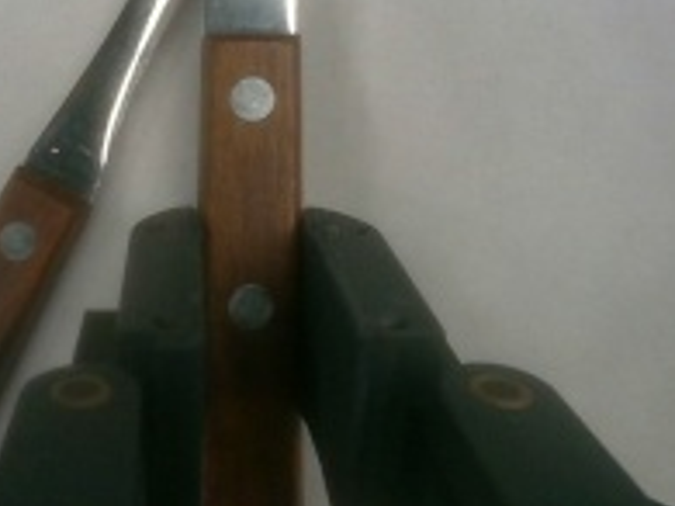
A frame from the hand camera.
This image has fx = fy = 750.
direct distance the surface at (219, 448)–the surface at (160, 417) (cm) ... 2.0
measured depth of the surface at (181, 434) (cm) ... 7.0
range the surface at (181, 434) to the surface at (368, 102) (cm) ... 7.4
